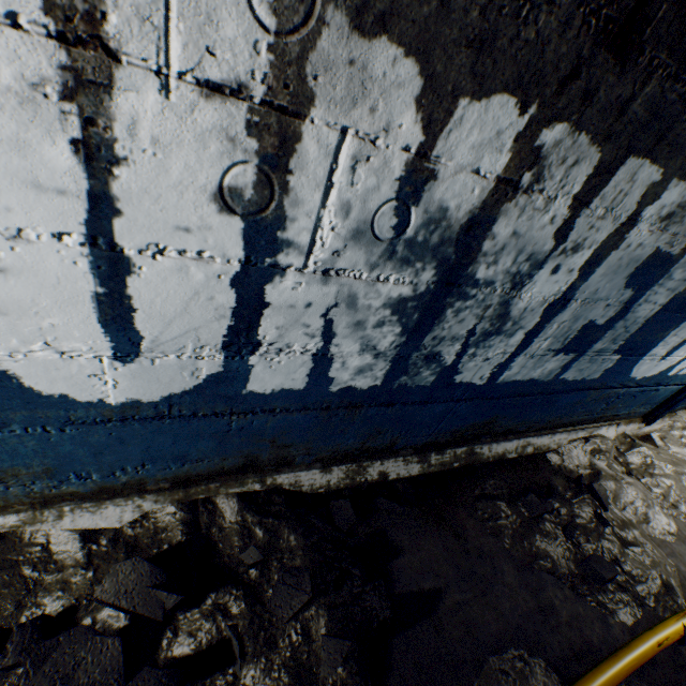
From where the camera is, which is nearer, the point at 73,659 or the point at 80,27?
the point at 80,27

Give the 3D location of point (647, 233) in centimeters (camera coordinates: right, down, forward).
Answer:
(113, -41, 127)

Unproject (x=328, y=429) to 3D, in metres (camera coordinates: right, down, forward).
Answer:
(-0.07, 0.39, 1.54)

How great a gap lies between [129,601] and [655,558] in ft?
9.19

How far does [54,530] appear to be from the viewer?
50.7 inches

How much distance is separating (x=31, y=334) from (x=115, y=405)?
1.05 feet

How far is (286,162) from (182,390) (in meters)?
0.76

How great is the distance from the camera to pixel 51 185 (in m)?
0.63

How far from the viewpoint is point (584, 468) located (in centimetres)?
252

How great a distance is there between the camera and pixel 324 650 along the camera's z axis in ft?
3.89

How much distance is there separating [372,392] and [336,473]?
60 cm

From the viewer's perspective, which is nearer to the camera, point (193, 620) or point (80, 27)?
point (80, 27)

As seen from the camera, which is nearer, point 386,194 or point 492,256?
point 386,194

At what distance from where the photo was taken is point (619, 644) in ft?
5.57

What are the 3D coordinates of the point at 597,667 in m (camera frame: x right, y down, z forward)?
(1.15, 1.47, 1.55)

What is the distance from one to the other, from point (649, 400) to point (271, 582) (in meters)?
3.16

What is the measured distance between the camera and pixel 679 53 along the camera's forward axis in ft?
2.72

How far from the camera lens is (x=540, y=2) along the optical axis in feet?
2.20

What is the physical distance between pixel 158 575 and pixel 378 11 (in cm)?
170

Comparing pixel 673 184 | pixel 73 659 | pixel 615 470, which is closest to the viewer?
pixel 73 659

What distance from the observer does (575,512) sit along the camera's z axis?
2145mm

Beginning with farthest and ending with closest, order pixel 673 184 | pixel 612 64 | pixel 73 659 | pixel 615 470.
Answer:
pixel 615 470
pixel 673 184
pixel 73 659
pixel 612 64

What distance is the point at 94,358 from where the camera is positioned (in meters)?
0.91
